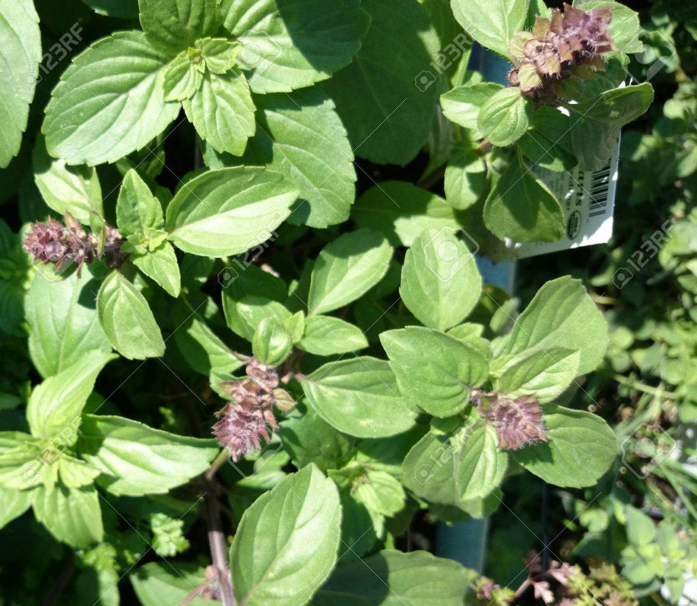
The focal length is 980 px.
The pale green leaf at (303, 153) appears at a camera distance of 0.415 m.
The plant label tag at (577, 208) appears at a camera distance of 0.447 m.
The purple flower cluster at (73, 243) appears at a camera distance of 0.381 m.
